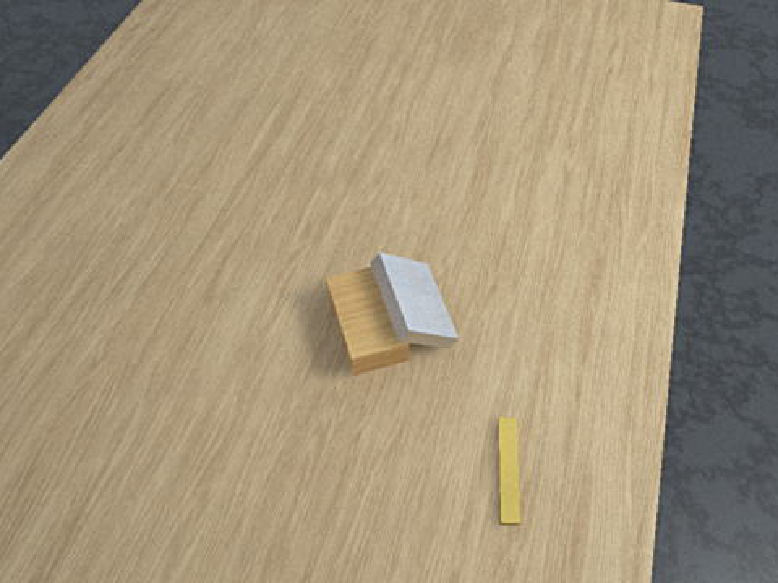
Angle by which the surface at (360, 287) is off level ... 0 deg
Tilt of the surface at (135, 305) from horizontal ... 0 deg
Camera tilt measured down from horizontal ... 54 deg
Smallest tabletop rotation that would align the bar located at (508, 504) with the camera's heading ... 6 deg
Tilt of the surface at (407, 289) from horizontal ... 37 deg
